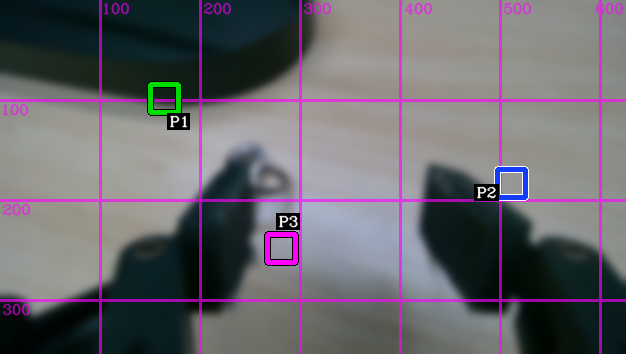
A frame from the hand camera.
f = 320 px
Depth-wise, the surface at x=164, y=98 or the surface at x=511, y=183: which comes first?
the surface at x=511, y=183
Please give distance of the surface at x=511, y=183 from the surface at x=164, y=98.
18.5 centimetres
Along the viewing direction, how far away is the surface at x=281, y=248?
13.3 centimetres
